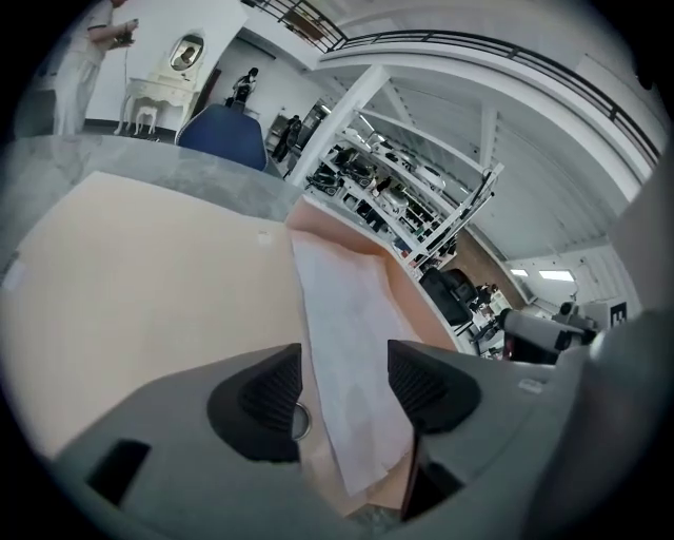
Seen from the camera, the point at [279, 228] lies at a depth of 21.8 centimeters.
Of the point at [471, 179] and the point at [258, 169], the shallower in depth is the point at [258, 169].
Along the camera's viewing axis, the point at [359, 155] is 227.8 centimeters out.
